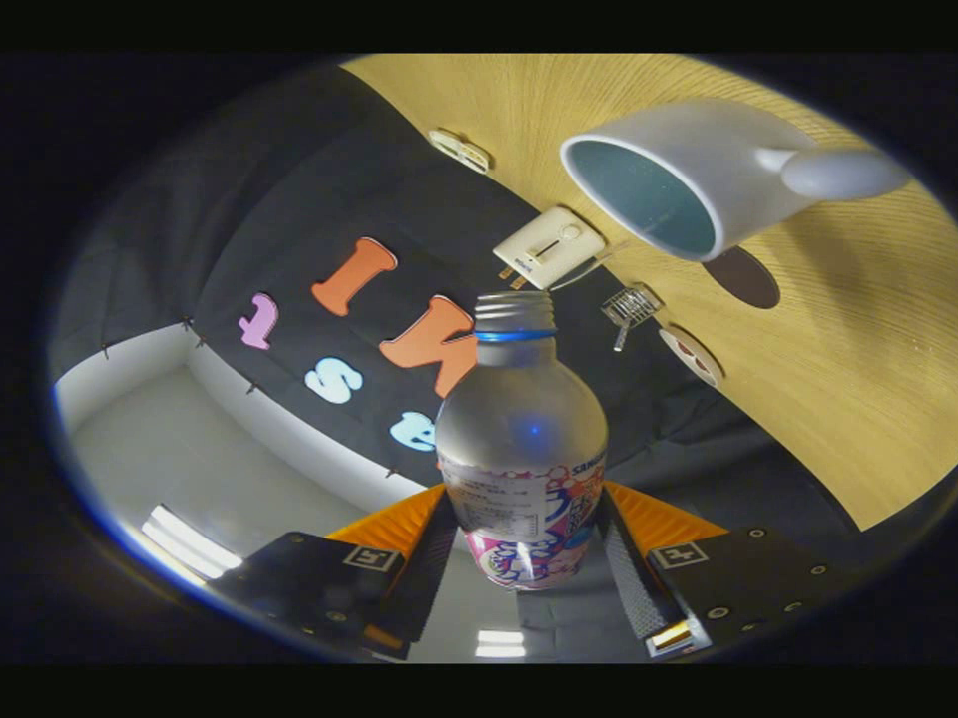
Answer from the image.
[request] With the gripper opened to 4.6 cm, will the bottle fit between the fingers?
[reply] No
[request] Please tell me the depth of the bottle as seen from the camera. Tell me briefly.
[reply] Close to 9.5 cm.
